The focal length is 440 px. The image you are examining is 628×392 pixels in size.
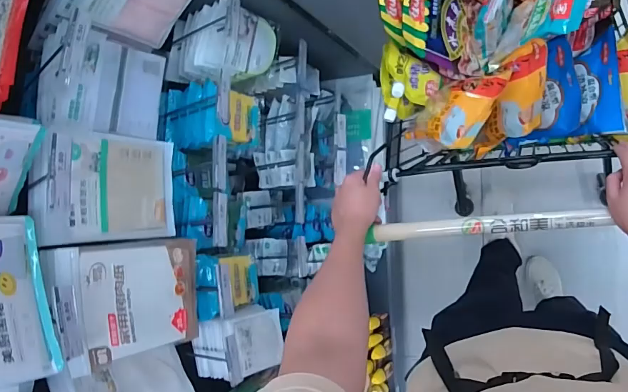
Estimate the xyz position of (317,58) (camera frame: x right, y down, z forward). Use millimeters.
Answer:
(-10, -422, 1320)

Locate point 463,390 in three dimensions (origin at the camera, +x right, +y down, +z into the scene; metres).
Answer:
(0.167, 0.228, 0.457)

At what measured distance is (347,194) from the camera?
26.31 inches

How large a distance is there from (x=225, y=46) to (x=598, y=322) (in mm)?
949

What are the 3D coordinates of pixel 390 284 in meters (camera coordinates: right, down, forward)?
(0.261, 0.303, 1.470)

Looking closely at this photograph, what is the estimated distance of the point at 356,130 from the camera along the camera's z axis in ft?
5.006

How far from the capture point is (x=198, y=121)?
0.964 meters

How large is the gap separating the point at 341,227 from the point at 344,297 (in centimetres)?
15.9

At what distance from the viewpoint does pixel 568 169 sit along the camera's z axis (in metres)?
1.320

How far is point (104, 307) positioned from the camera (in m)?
0.656

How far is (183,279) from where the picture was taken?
810 millimetres

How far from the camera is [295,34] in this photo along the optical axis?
1134mm

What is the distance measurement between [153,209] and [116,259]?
0.444 feet

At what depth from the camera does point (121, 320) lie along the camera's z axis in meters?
0.680

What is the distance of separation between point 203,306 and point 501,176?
1.046 meters

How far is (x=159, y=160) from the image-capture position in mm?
830
